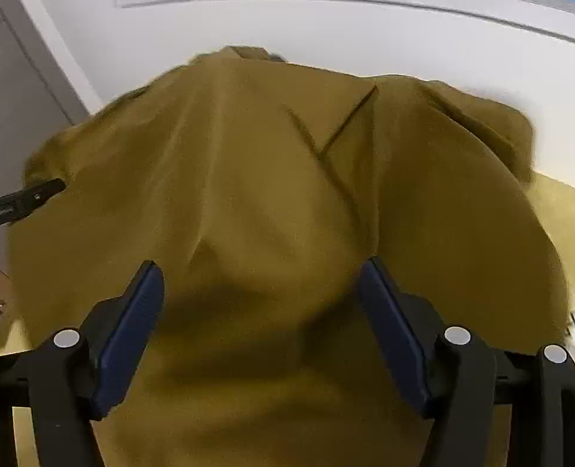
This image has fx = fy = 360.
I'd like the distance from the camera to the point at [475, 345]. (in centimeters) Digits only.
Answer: 7.6
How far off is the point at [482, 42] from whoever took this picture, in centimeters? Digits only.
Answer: 15.3
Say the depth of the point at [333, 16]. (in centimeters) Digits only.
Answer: 21.2
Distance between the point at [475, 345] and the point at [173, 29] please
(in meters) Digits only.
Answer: 0.447
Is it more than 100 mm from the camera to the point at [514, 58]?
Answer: Yes.
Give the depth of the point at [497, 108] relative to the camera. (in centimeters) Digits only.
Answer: 17.0
